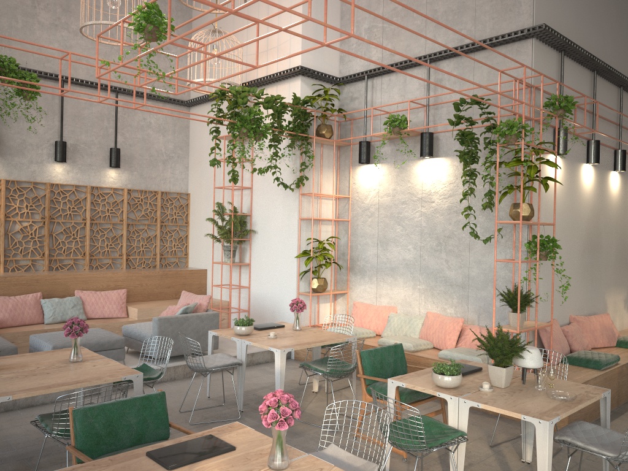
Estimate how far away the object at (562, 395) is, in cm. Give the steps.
Edges: (546, 393), (576, 397)
Actual size ≈ 23.2 cm
Size in the image = √((576 - 546)² + (397 - 393)²) = 30 px
Focal length ≈ 540 px
Distance from the camera = focal length × actual size / size in the image = 540 × 23.2 / 30 = 417.6 cm
